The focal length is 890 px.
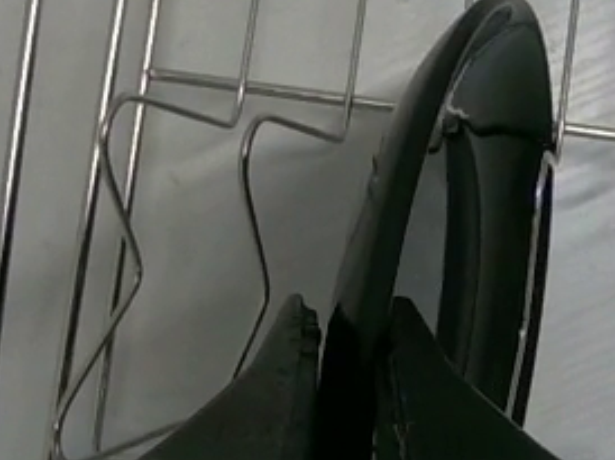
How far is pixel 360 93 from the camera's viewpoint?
0.259 metres

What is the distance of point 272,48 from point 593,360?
132 millimetres

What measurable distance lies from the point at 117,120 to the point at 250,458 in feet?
0.639

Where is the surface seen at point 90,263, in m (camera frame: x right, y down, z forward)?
(-0.063, 0.010, 0.265)

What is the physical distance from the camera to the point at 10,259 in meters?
0.266

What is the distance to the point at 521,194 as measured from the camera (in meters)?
0.200

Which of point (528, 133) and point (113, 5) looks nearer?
point (528, 133)

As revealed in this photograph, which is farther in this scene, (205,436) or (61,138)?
(61,138)

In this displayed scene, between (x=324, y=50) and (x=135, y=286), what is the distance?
3.49 inches

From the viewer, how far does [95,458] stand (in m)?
0.266

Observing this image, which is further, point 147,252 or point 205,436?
point 147,252

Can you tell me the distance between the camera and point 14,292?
0.266 metres

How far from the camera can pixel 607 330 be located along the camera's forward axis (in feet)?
0.846

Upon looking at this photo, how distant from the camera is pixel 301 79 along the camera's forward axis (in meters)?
0.260

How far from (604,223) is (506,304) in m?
0.076

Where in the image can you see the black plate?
[472, 140]

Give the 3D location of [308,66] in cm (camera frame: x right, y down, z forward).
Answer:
(0.0, -4.9, 26.0)

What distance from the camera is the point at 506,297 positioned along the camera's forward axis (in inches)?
7.75
